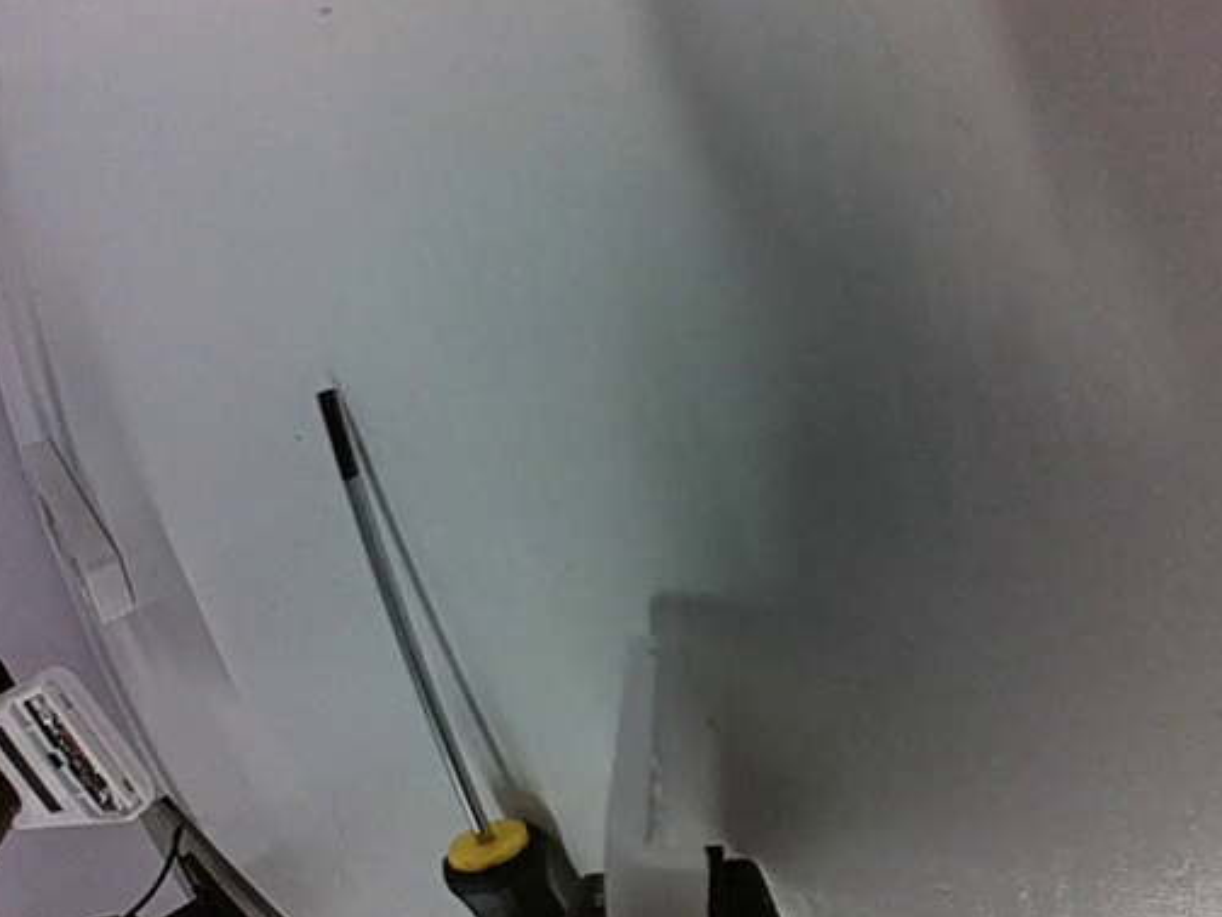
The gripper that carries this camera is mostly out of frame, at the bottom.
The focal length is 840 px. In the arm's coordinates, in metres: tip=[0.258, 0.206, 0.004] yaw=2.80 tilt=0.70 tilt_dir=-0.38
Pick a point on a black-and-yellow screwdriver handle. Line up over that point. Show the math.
Black-and-yellow screwdriver handle: at (500, 879)
Going straight down, the gripper lands at: (713, 854)
Offset right in the image ≈ -0.032 m
Offset up in the image ≈ -0.020 m
Image right, in the arm's axes = (cos(yaw), sin(yaw)) = (cos(2.80), sin(2.80)) = (-0.942, 0.335)
Image up, in the arm's axes = (-sin(yaw), cos(yaw)) = (-0.335, -0.942)
Move = offset right * image right + offset up * image up = -0.032 * (-0.942, 0.335) + (-0.020) * (-0.335, -0.942) = (0.037, 0.008) m
Goal = tip + move = (0.258, 0.206) + (0.037, 0.008) = (0.295, 0.214) m
Distance to move = sqrt(0.037^2 + 0.008^2) = 0.038 m
Lined up to begin with (within 0.02 m)? 0.038 >= 0.02, so no
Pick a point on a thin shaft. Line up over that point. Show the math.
Thin shaft: at (333, 413)
Going straight down, the gripper lands at: (713, 854)
Offset right in the image ≈ -0.071 m
Offset up in the image ≈ 0.046 m
Image right, in the arm's axes = (cos(yaw), sin(yaw)) = (cos(2.80), sin(2.80)) = (-0.942, 0.335)
Image up, in the arm's axes = (-sin(yaw), cos(yaw)) = (-0.335, -0.942)
Move = offset right * image right + offset up * image up = -0.071 * (-0.942, 0.335) + 0.046 * (-0.335, -0.942) = (0.051, -0.067) m
Goal = tip + move = (0.258, 0.206) + (0.051, -0.067) = (0.309, 0.139) m
Distance to move = sqrt(0.051^2 + (-0.067)^2) = 0.084 m
Lined up to begin with (within 0.02 m)? 0.084 >= 0.02, so no
